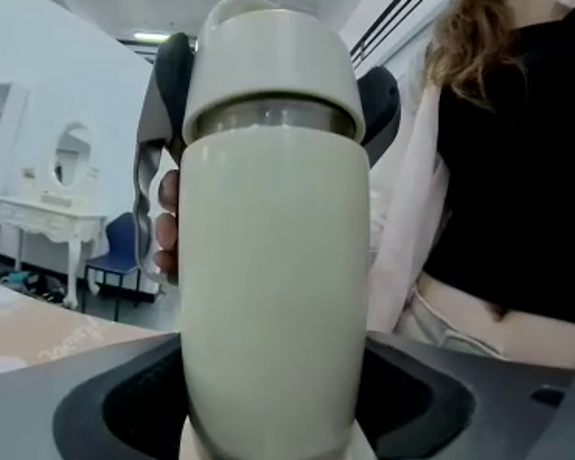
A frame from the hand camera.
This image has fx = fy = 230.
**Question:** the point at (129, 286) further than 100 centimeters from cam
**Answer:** yep

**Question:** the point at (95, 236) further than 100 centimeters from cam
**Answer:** yep

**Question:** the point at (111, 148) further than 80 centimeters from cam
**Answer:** yep

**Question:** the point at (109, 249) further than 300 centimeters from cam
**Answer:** nope

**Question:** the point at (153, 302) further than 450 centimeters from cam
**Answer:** nope

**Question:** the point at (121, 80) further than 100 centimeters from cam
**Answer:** yep

